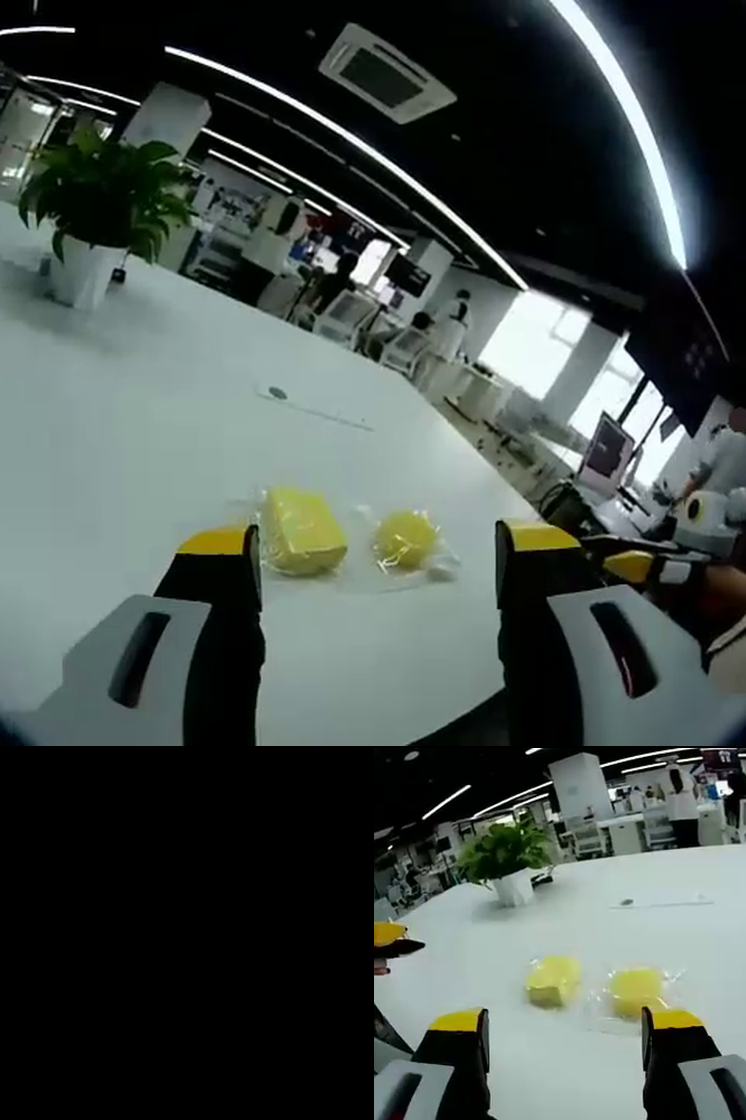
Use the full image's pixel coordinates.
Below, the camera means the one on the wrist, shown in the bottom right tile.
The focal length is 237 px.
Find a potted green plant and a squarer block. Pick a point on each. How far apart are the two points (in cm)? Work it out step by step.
Potted green plant: pixel (504, 860), depth ~ 79.7 cm
Squarer block: pixel (553, 979), depth ~ 37.9 cm
Offset in the image plane ~ 34.0 cm
Depth offset = 79.7 - 37.9 = 41.8 cm
Distance = sqrt(offset in the image plane**2 + depth offset**2) = sqrt(34.0**2 + 41.8**2) = 53.9 cm
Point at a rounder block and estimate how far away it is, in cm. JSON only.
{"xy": [636, 989], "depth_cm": 30.5}
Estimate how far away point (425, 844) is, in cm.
543.7
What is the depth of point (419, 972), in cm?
60.9
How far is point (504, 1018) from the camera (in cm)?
37.0
